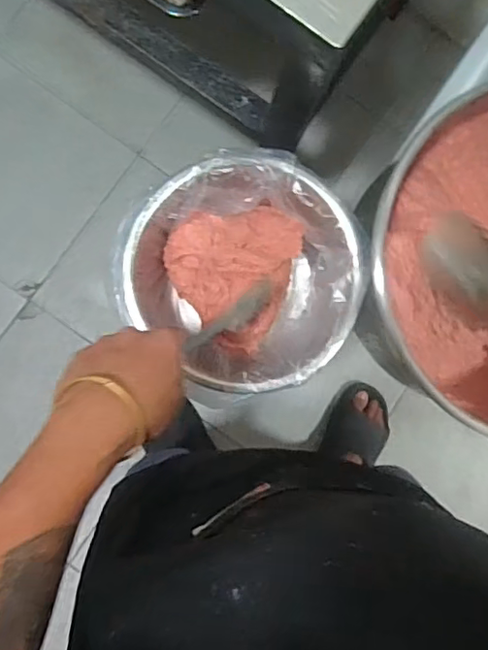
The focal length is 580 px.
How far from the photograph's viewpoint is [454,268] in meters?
0.600

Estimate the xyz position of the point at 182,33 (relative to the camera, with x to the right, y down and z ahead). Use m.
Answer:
(-0.091, -0.433, 0.831)

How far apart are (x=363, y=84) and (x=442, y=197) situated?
2.196 ft

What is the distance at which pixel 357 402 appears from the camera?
1260 millimetres

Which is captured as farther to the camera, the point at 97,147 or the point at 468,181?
the point at 97,147

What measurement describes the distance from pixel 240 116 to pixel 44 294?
65.4 centimetres

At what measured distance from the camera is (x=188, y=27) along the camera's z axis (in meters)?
0.830

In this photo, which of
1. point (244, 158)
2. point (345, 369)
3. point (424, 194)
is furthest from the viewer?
point (345, 369)

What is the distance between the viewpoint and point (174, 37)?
0.832 m

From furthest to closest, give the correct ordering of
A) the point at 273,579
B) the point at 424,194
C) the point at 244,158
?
the point at 424,194, the point at 244,158, the point at 273,579

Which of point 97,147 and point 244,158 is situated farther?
point 97,147

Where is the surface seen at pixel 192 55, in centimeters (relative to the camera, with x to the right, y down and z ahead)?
(-7.8, -40.4, 84.1)

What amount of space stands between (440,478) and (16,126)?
125.6 centimetres

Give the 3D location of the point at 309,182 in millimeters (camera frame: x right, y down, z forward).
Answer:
(81, -178, 706)

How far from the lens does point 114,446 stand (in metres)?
0.408

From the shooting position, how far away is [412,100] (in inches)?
51.59

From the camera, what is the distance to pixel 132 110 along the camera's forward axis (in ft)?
4.385

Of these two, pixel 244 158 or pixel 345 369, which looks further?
pixel 345 369

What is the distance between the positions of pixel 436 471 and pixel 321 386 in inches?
12.63

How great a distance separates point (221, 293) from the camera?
707 mm

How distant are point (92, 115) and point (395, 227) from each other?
2.827 feet

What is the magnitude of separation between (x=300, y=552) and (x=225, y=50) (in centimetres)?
77.7

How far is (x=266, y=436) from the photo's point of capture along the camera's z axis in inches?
50.27
